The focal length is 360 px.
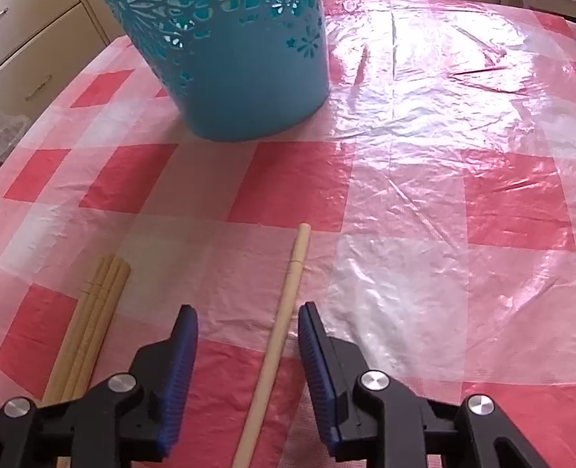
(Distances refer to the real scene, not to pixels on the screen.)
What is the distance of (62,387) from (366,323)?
0.135 meters

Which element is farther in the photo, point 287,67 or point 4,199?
point 4,199

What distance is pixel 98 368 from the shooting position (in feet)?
0.437

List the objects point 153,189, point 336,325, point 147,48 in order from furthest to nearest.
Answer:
point 153,189
point 147,48
point 336,325

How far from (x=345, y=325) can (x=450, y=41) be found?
0.752ft

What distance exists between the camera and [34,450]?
0.051 meters

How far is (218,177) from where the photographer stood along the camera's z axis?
188mm

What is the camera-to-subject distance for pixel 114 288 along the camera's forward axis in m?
0.157

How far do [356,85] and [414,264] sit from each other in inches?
5.13

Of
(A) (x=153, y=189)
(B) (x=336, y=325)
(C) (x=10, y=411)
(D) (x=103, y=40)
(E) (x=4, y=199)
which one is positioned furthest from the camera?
(D) (x=103, y=40)

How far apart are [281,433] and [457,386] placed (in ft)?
0.203

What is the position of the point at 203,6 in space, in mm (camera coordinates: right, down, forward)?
(-34, -98, 127)

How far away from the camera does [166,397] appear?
0.243 ft

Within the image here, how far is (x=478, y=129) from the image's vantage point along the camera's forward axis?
0.169m

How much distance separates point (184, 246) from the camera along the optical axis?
0.539ft

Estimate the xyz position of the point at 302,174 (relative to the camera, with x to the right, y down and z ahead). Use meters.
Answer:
(0.008, -0.030, 0.176)

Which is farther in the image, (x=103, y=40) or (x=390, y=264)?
(x=103, y=40)

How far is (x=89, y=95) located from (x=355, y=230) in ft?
0.972

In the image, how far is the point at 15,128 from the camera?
0.748 m

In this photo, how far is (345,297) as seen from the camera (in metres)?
0.134

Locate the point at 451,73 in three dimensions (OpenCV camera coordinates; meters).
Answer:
(0.111, -0.104, 0.200)

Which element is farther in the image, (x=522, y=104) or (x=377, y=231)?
(x=522, y=104)

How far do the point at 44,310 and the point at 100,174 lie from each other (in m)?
0.101
